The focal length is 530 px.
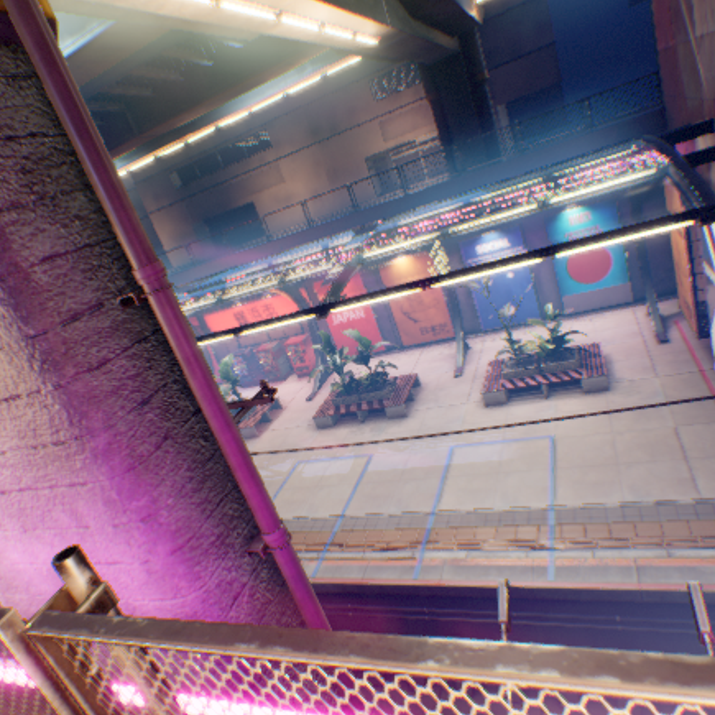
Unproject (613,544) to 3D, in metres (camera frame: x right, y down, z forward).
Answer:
(5.50, 4.07, 11.58)

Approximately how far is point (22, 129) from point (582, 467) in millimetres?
14229

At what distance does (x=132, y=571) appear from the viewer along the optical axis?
4.23 m

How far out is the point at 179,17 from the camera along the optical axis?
9.12 meters

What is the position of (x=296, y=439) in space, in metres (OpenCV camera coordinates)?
(-2.55, 3.40, 21.38)

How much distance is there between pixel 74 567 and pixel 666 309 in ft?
77.8

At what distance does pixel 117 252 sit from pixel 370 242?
11.7 metres

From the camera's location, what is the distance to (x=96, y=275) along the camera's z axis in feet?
12.6

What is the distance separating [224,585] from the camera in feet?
14.7

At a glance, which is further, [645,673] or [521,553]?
[521,553]

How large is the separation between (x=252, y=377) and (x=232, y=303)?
13.9ft

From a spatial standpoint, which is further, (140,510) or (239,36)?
(239,36)

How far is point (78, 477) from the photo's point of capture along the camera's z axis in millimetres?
3908

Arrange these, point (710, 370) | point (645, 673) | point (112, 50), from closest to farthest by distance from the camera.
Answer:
point (645, 673) < point (112, 50) < point (710, 370)

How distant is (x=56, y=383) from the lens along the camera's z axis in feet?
11.8

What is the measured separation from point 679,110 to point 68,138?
18887 millimetres

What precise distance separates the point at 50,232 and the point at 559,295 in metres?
22.6

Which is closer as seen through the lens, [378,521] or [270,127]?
[378,521]

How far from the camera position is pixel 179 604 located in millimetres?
4267

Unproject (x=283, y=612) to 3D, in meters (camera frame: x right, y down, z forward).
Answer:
(-0.75, 2.56, 5.16)

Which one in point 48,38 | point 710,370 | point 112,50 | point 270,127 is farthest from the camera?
point 270,127

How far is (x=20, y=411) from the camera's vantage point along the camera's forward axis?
3781 mm

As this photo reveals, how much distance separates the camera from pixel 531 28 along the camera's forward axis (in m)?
37.0
